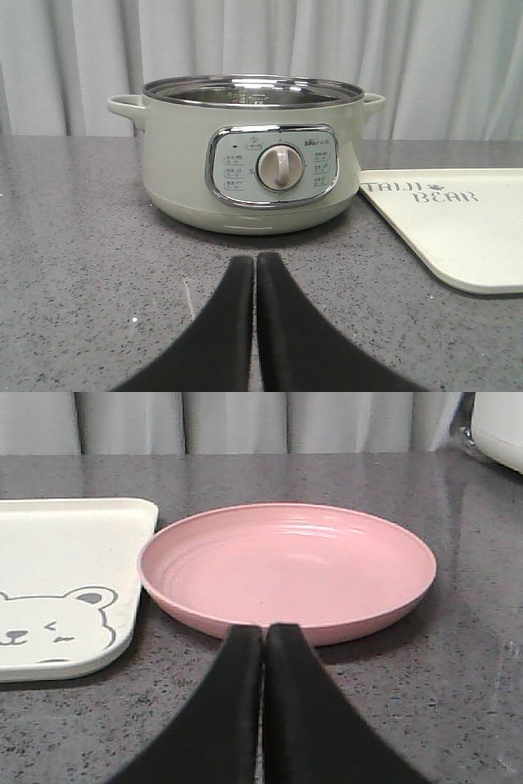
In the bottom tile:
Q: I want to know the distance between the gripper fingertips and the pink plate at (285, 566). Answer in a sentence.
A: Distance is 344 millimetres.
